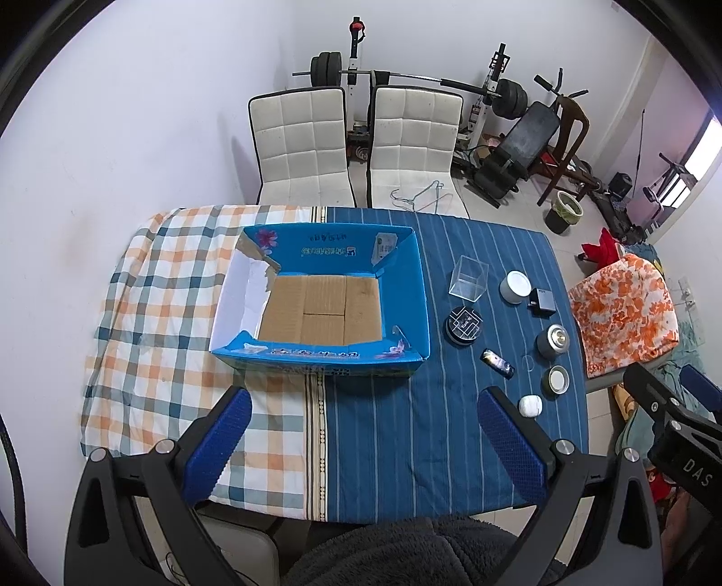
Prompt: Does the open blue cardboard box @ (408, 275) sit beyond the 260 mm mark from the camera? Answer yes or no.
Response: Yes

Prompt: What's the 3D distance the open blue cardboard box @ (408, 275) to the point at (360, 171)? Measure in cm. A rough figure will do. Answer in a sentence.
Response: The straight-line distance between the open blue cardboard box @ (408, 275) and the point at (360, 171) is 156 cm.

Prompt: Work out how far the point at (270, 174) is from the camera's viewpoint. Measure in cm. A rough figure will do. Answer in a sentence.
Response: Measured from the camera, the point at (270, 174) is 111 cm away.

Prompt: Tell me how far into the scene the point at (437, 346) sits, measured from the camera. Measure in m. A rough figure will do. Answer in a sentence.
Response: The range from the camera to the point at (437, 346) is 0.52 m.

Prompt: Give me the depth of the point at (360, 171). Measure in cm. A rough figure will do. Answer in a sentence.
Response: Measured from the camera, the point at (360, 171) is 177 cm away.

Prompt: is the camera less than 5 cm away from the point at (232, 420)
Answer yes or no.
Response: No

